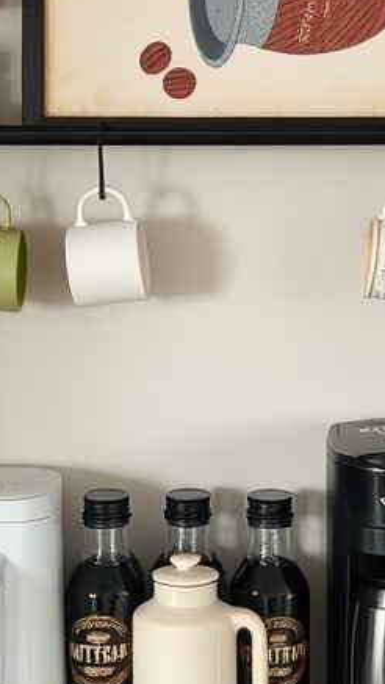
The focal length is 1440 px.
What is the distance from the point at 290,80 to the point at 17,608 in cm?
68

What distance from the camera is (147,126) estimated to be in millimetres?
1683

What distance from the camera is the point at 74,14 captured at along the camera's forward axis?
169cm

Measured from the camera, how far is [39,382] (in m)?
1.79

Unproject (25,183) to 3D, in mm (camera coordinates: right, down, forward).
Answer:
(-205, -194, 1756)

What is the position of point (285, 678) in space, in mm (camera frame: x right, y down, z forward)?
(104, 371, 1643)

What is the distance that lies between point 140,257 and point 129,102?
200mm

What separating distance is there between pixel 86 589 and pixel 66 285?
1.19 ft

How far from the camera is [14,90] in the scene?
1.74m

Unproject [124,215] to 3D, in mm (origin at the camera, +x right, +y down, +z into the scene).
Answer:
(-83, -153, 1733)

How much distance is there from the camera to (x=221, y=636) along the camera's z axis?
159 cm

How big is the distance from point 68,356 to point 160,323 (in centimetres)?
12

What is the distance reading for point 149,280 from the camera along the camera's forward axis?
1738mm

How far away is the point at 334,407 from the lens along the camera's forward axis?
1.78 m

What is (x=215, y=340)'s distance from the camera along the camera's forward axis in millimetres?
1776

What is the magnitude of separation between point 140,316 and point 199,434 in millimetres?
162

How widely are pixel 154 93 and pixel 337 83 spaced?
8.6 inches

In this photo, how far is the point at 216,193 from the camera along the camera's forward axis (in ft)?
5.75
